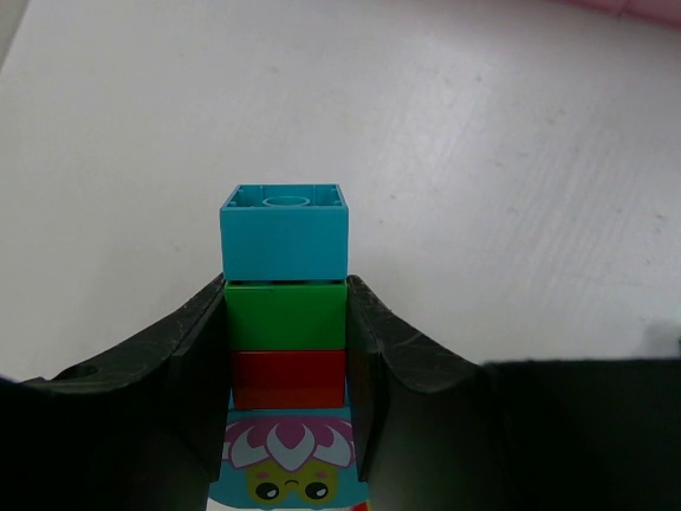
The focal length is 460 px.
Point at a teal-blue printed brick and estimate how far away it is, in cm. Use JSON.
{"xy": [283, 232], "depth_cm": 12.1}
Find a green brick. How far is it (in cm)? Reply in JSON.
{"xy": [272, 316], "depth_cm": 12.5}
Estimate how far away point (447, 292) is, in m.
0.251
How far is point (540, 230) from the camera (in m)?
0.241
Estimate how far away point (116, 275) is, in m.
0.304
